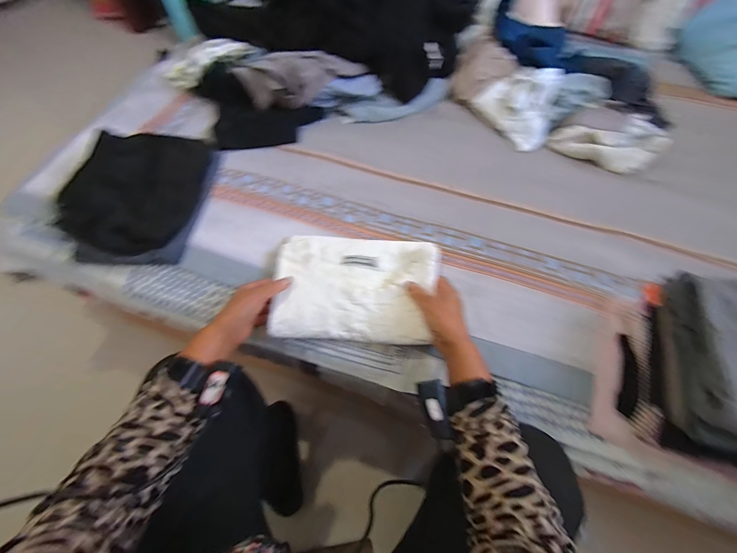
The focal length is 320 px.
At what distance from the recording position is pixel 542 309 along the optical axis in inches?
20.46

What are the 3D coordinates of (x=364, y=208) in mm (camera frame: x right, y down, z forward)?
(-8, -134, 630)

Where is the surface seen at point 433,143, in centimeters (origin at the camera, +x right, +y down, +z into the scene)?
(15.1, -31.1, 75.3)

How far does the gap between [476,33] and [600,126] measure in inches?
15.10

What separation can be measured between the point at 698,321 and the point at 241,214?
2.287 feet

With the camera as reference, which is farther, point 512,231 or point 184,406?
point 512,231

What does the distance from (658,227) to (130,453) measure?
2.875ft

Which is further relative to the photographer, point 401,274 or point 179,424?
point 401,274

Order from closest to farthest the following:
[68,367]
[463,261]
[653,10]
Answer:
[463,261]
[653,10]
[68,367]

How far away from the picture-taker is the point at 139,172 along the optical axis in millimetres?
600

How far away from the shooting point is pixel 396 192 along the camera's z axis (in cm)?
67.7

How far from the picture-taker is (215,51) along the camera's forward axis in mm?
784

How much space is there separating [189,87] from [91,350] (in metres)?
0.984

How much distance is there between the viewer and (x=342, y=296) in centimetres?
51.9

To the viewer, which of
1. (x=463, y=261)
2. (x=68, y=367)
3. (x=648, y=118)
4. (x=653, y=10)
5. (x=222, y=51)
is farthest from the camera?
(x=68, y=367)

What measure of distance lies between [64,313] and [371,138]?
1.188 metres

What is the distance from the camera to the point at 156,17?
1818 millimetres

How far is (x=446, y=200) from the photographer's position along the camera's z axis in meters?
0.668

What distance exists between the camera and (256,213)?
2.006 ft

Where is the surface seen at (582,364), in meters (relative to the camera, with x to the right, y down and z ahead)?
(0.329, 0.135, 0.493)

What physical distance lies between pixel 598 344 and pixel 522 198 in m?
0.336

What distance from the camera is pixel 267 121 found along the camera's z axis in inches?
28.38

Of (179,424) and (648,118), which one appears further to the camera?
(648,118)
